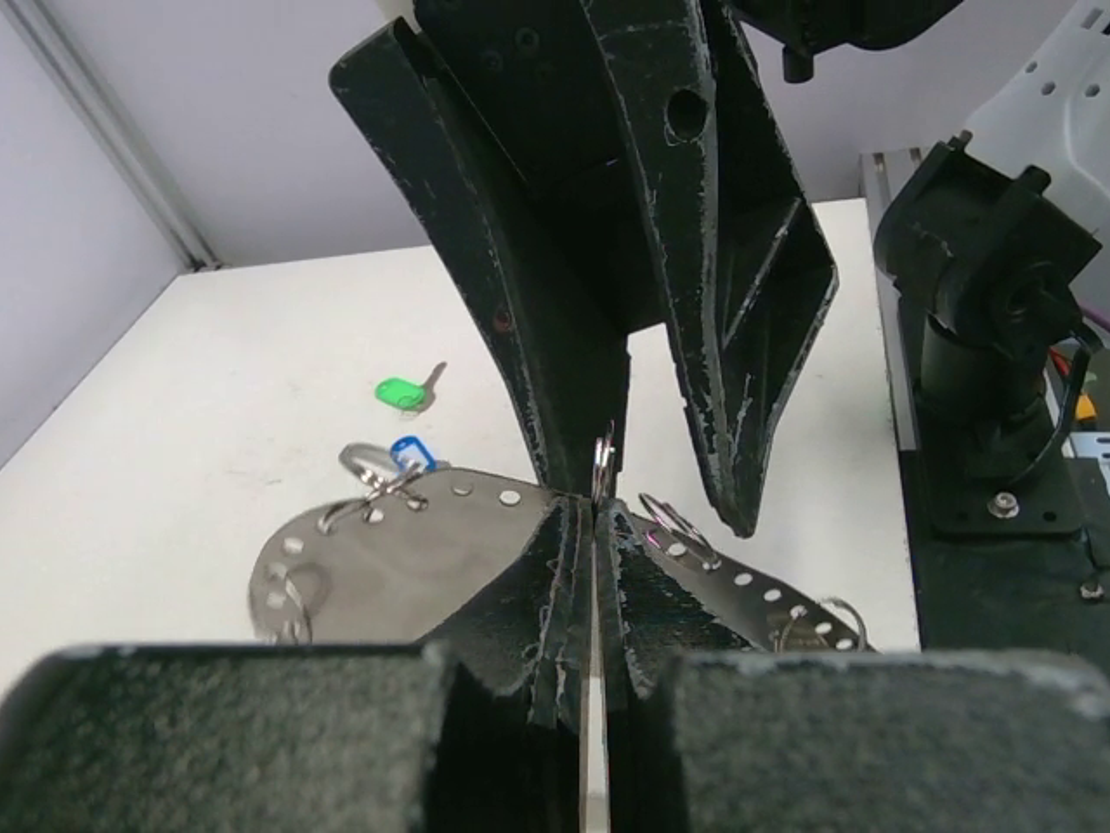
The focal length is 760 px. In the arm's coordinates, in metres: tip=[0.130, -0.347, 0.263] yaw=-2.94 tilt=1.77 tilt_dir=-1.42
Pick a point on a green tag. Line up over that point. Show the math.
Green tag: pixel (401, 394)
Spot straight below the gripper: below the image
Gap right in the image ≈ -0.203 m
Gap up in the image ≈ 0.351 m
Image right, in the arm's axes = (cos(yaw), sin(yaw)) = (cos(-2.94), sin(-2.94)) = (-0.980, -0.200)
Image up, in the arm's axes = (-sin(yaw), cos(yaw)) = (0.200, -0.980)
Move = gap right × image right + gap up × image up = -0.203 × (-0.980, -0.200) + 0.351 × (0.200, -0.980) = (0.269, -0.303) m
New position = tip + move = (0.130, -0.347) + (0.269, -0.303) = (0.399, -0.650) m
Distance to move = √(0.269² + (-0.303)²) = 0.405 m
Lined up before the move (within 0.02 m)? 0.405 ≥ 0.02, so no
